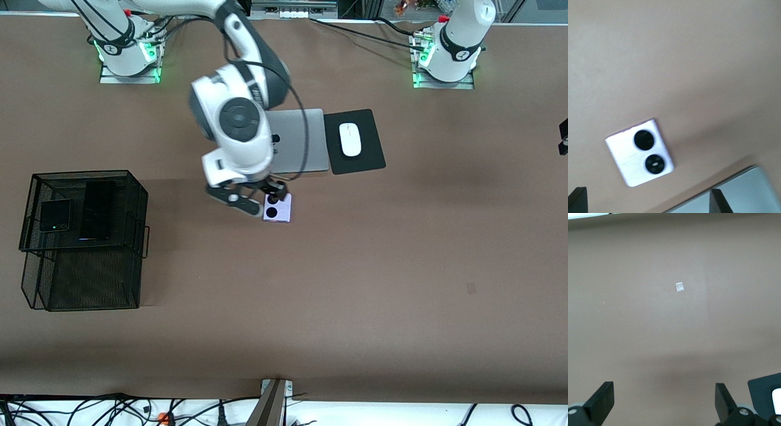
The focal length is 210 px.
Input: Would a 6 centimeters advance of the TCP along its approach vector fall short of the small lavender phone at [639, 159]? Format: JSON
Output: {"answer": true}
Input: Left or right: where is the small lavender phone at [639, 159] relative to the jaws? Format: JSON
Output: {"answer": "left"}
